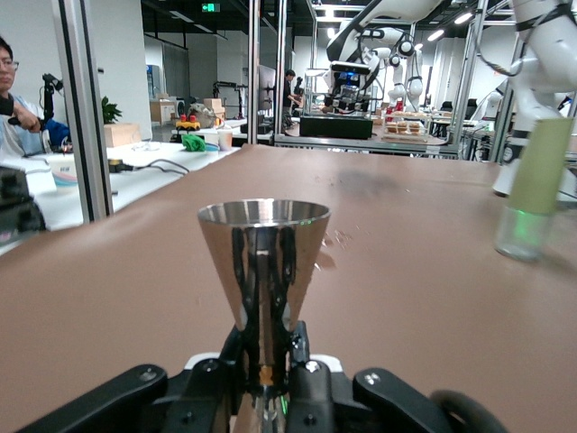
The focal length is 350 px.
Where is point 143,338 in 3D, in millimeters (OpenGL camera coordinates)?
(-155, -124, -364)

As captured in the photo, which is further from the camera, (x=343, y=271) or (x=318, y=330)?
(x=343, y=271)

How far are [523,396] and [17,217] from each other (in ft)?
2.456

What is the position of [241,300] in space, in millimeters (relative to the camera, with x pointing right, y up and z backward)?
(-16, -26, -113)

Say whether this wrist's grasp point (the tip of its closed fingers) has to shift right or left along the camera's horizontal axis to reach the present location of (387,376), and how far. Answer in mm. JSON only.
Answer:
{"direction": "right", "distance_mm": 42}

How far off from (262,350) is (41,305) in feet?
1.344

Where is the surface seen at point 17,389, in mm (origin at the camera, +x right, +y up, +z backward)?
(-234, -144, -297)

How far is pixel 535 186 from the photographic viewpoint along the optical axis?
566 mm

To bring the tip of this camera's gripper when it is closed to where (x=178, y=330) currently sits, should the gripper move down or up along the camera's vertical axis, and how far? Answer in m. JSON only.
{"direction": "down", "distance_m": 0.058}

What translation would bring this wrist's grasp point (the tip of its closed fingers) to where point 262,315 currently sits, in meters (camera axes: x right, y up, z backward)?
(0.001, 0.031, 0.050)

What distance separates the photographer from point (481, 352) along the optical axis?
36.9 cm

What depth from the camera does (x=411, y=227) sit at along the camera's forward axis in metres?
0.727

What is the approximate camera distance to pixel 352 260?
1.872ft

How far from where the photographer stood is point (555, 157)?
0.544m

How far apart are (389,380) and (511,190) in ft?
2.025

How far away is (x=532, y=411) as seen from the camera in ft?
0.982

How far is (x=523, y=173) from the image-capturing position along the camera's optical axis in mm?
581

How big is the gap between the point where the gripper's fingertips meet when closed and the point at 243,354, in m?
0.031

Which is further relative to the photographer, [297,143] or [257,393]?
[297,143]

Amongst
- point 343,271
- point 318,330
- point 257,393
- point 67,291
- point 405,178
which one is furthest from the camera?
point 405,178

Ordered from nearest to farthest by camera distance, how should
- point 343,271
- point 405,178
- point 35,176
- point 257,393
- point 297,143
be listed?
point 257,393, point 343,271, point 35,176, point 405,178, point 297,143

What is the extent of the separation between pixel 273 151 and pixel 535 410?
57.66 inches

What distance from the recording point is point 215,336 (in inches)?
14.69

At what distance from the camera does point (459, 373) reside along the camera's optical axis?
33.8 cm

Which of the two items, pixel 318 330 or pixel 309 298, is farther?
pixel 309 298

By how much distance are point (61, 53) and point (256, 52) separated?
119.6 centimetres

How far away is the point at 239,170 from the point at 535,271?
0.889 meters
